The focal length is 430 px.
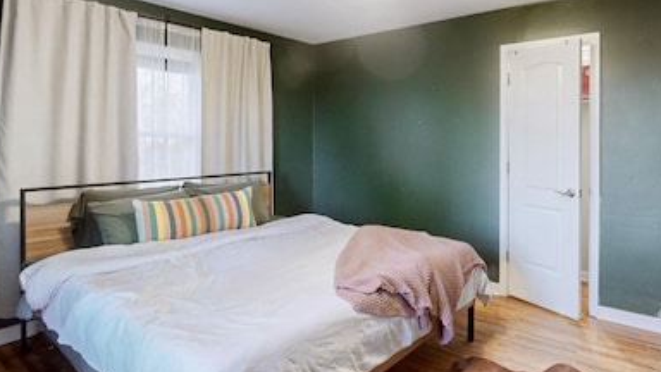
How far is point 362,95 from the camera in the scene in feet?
14.7

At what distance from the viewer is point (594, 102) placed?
3.06m

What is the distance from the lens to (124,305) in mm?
1924

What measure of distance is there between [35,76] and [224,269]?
1861 mm

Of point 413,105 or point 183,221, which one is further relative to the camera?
point 413,105

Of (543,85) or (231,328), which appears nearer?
(231,328)

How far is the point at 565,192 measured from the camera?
3.16 m

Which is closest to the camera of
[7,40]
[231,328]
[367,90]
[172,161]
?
[231,328]

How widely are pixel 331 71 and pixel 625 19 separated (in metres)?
2.84

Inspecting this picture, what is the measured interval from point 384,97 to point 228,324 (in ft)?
10.1

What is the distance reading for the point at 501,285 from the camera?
366 cm

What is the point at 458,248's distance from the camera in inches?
107

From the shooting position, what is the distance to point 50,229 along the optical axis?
2.95 metres

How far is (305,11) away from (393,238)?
6.90 ft

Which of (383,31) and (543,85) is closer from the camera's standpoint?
(543,85)

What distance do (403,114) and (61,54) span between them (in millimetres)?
2811

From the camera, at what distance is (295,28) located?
165 inches

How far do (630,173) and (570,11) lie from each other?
130 cm

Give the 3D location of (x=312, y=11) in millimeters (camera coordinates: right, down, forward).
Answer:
(-145, -1511, 3605)

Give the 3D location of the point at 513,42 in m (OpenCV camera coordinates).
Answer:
(1.53, -1.20, 3.38)

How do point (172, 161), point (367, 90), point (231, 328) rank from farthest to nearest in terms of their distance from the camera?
point (367, 90) > point (172, 161) > point (231, 328)

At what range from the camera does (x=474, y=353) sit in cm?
272

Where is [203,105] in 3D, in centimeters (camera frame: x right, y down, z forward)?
(-108, -71, 381)
